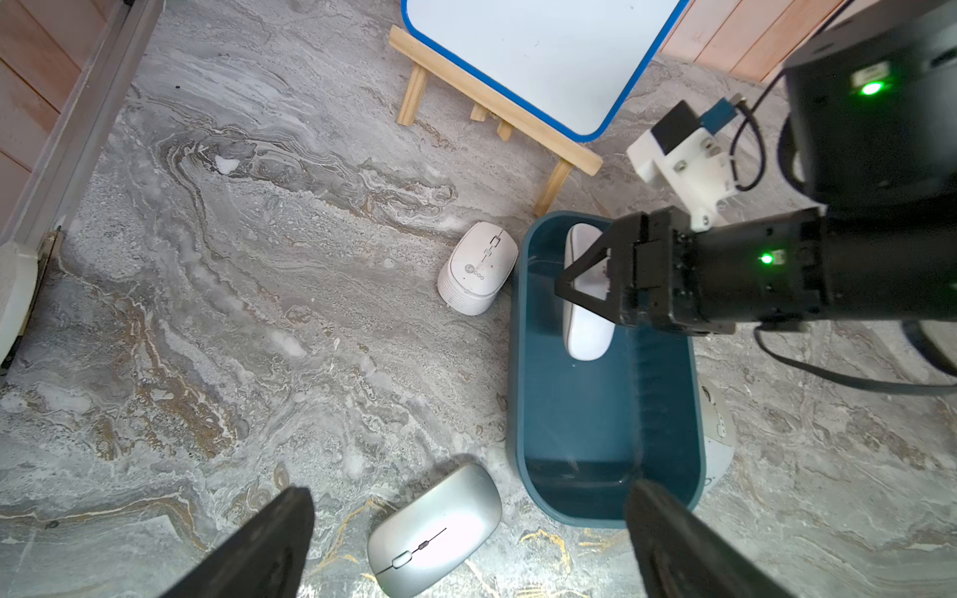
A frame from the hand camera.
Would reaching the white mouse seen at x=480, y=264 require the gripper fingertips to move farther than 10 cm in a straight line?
yes
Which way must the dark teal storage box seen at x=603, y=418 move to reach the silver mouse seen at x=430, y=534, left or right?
left
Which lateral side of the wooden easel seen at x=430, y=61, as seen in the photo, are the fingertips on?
right
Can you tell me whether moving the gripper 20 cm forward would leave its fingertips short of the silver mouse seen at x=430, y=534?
no
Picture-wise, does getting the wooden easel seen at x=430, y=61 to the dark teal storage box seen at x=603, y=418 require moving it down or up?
down
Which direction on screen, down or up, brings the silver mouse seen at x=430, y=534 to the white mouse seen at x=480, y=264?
up
